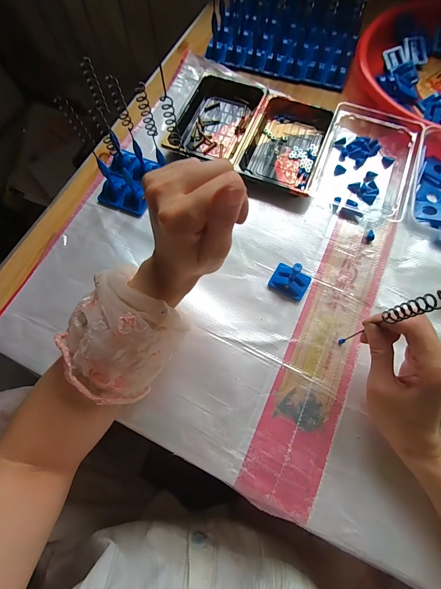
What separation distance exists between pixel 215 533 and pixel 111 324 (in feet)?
1.014

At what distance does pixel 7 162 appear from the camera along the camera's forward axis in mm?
945

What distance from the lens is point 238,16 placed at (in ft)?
1.650

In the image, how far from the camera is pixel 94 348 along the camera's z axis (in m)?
0.225

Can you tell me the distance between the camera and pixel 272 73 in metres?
0.476

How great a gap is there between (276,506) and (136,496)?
0.282 m

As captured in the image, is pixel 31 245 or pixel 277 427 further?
pixel 31 245

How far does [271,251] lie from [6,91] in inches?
40.73

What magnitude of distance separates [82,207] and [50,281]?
0.113m

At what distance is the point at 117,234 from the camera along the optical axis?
1.223 feet

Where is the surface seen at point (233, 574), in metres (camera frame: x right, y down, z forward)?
(0.014, 0.308, 0.310)

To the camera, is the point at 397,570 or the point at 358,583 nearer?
the point at 397,570

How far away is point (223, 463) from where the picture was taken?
28.2 cm

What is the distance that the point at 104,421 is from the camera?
11.05 inches

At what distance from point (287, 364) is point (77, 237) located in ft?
1.011

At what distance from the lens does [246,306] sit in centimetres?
33.7

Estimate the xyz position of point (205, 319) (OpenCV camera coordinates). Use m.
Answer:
(-0.017, 0.029, 0.326)

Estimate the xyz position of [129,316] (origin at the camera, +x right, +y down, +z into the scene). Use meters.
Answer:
(-0.072, 0.018, 0.223)

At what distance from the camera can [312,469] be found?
10.93 inches

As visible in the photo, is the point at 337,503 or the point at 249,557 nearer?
the point at 337,503

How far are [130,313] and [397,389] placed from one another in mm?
233

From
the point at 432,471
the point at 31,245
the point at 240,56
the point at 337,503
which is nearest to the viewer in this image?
the point at 432,471

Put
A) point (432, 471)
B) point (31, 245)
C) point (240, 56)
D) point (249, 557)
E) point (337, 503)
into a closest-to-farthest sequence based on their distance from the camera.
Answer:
point (432, 471)
point (337, 503)
point (249, 557)
point (31, 245)
point (240, 56)
